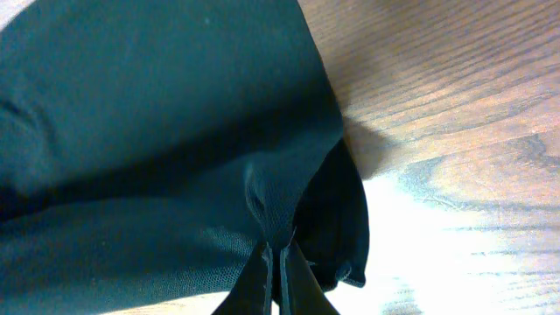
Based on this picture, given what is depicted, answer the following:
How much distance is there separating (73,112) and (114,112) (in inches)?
2.50

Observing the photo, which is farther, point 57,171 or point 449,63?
point 57,171

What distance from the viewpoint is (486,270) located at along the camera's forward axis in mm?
206

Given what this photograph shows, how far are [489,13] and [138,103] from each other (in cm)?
30.2

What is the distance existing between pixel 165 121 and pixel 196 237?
0.117 metres

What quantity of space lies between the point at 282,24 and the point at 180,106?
0.399 feet

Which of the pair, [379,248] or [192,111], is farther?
[192,111]

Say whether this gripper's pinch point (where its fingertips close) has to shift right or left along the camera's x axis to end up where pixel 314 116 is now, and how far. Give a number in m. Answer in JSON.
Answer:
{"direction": "right", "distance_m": 0.030}

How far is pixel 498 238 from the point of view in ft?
0.658

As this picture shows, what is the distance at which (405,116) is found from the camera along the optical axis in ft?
0.685

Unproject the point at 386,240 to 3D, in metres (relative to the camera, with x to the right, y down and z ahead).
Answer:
(0.088, 0.068, 0.228)

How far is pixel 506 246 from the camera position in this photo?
0.200 meters

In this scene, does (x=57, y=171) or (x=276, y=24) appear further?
(x=57, y=171)

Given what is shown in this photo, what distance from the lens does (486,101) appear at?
190 millimetres

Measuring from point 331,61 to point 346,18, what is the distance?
0.032 metres

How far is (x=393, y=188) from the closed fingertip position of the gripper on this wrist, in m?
0.154

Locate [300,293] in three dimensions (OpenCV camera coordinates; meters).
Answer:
(0.005, 0.029, 0.060)

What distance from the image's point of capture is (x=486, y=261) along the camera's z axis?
0.674 ft

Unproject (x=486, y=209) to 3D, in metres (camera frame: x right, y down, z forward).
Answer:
(0.149, 0.038, 0.200)

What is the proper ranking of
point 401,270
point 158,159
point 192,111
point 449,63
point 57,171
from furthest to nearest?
point 57,171
point 158,159
point 192,111
point 401,270
point 449,63

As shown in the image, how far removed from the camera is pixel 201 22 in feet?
0.816

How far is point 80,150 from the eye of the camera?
327mm

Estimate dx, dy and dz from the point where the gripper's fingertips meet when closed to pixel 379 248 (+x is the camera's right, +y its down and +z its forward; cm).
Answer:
(8.3, 4.0, 13.6)

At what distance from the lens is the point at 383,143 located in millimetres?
217

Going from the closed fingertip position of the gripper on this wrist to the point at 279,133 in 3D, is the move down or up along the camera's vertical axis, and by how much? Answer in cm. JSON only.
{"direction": "up", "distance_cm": 5.4}

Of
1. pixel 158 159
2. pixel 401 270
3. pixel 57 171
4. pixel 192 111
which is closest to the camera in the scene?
pixel 401 270

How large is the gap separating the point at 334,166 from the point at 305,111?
0.168 feet
